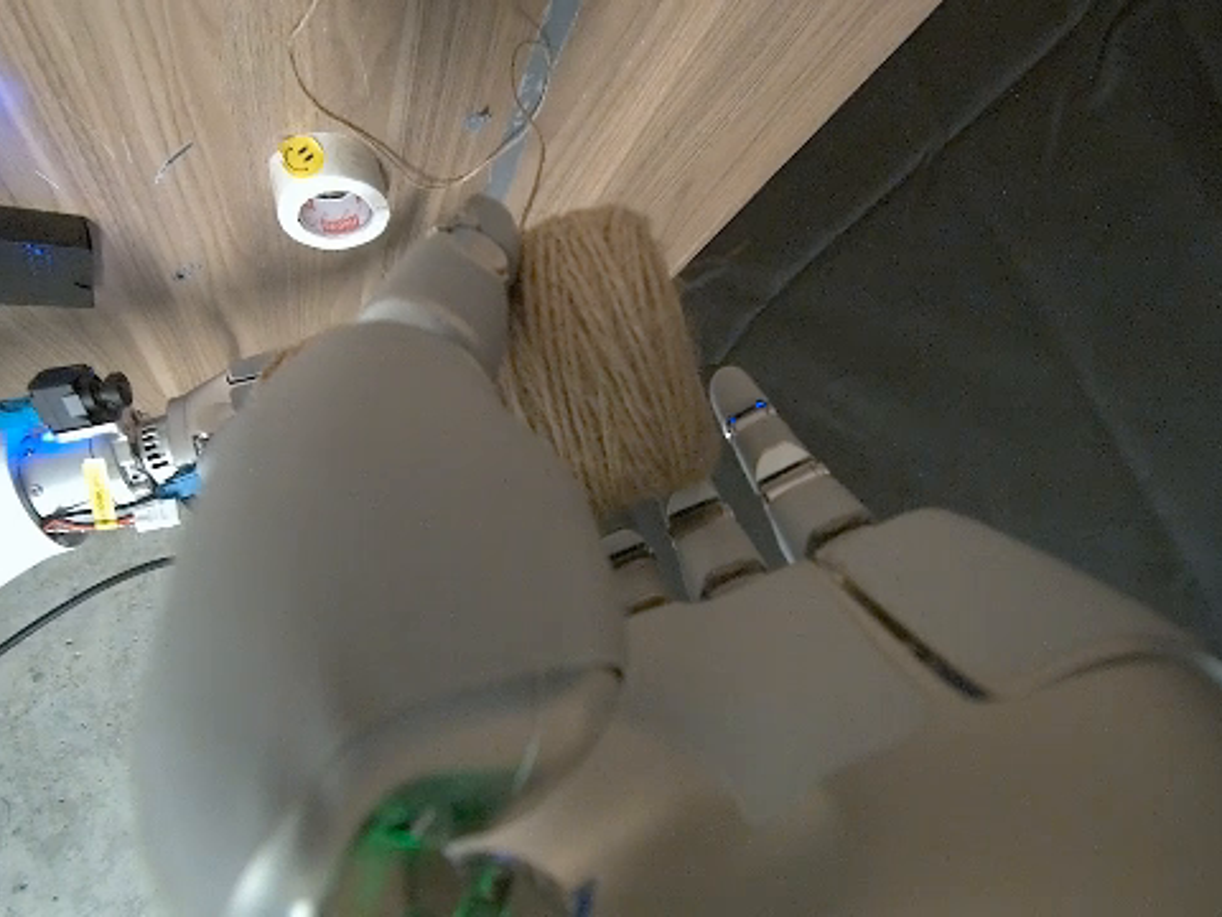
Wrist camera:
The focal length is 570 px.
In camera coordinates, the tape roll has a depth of 32.4 cm.
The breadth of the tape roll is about 6.3 cm.
